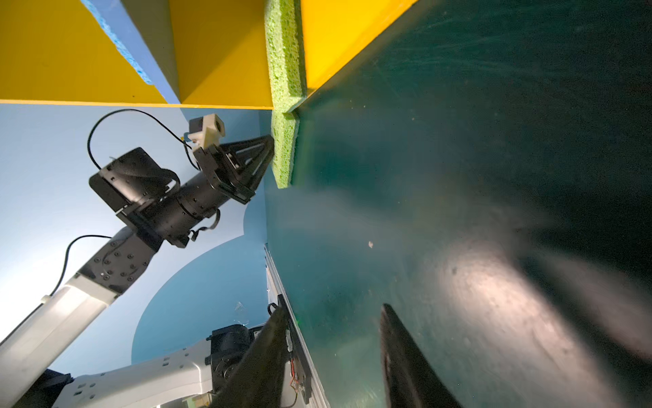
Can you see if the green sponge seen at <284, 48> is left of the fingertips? Yes.
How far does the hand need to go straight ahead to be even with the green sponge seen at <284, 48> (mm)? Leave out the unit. 192
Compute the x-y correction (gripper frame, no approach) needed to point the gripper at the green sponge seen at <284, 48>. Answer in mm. 39 left / 101 up
